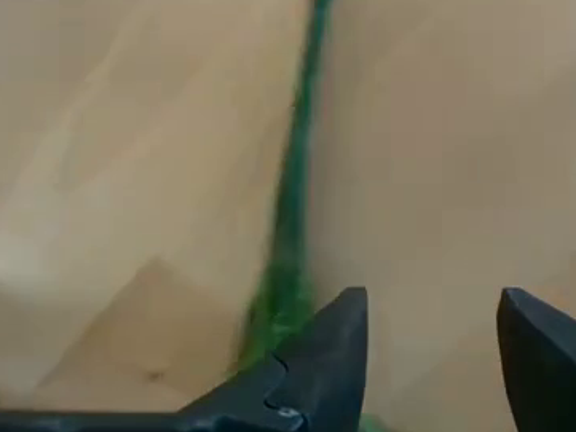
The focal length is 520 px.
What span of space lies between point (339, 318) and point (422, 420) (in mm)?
119

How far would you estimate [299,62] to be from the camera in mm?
147

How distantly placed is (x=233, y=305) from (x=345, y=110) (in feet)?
0.25

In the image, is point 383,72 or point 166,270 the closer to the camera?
point 383,72

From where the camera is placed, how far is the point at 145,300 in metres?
0.18

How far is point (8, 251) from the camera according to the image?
18.1 cm

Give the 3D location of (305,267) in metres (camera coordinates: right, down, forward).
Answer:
(0.006, 0.017, 0.170)

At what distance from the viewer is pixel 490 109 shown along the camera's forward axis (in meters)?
0.14

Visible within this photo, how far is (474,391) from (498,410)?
0.01 m

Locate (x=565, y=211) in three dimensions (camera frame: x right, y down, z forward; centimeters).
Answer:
(8.8, -0.2, 15.2)

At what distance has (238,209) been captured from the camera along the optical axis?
6.52 inches

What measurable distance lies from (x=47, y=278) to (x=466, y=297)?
0.456 feet

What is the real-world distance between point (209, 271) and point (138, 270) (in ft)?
0.08

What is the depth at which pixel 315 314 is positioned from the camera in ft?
0.29

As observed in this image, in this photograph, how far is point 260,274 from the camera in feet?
0.57

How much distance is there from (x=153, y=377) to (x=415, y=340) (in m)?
0.09

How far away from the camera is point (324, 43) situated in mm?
144

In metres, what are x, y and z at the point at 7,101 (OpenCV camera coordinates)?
(-0.079, -0.033, 0.162)

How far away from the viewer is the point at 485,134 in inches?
5.78

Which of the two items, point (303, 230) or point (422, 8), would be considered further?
point (303, 230)

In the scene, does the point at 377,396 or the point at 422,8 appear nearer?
the point at 422,8
